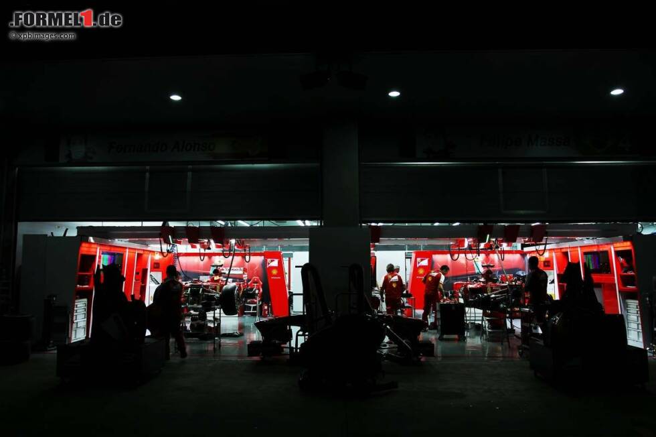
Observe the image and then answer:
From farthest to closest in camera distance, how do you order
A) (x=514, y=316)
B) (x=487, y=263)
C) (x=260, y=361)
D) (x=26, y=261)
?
(x=487, y=263)
(x=514, y=316)
(x=26, y=261)
(x=260, y=361)

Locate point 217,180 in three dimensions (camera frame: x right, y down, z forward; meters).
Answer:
(-2.27, -0.78, 8.41)

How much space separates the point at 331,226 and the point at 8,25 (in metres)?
5.34

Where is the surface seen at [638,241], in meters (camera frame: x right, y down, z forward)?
(5.96, 0.44, 7.88)

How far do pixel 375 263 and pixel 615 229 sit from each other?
7226 millimetres

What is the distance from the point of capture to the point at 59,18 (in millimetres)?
4930

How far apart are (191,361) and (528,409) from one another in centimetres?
523

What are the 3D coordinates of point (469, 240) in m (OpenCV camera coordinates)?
(3.83, 0.61, 11.11)

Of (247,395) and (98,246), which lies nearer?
(247,395)

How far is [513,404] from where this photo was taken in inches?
188

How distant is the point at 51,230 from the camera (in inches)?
367

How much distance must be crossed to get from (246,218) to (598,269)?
834 cm

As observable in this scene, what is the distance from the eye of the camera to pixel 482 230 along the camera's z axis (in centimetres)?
826

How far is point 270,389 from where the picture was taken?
541 cm

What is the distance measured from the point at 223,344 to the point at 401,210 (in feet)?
15.8

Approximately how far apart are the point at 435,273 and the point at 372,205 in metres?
3.72

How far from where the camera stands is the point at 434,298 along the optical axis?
1076cm

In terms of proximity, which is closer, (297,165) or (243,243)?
(297,165)

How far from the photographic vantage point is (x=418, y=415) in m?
4.42

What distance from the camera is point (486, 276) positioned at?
10820 millimetres

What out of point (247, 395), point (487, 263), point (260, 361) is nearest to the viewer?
point (247, 395)

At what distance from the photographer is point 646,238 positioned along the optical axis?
786 centimetres

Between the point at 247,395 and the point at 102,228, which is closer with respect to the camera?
the point at 247,395
